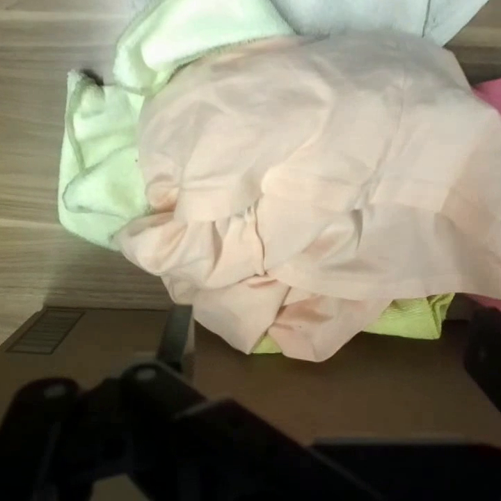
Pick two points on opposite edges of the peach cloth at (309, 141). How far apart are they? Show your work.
True span ~ 20.1 cm
Edges: (279, 39), (363, 327)
Span in pixels = sqrt((363 - 279)**2 + (327 - 39)**2) = 300 px
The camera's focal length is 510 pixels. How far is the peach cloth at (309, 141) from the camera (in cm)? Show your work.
Depth = focal length * true span / span in pixels = 510 * 20.1 / 300 = 34.2 cm
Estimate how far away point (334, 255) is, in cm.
34.1
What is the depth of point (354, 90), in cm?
29.9
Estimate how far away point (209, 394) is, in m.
0.35
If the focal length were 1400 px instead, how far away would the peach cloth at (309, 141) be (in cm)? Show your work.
Depth = focal length * true span / span in pixels = 1400 * 20.1 / 300 = 93.8 cm
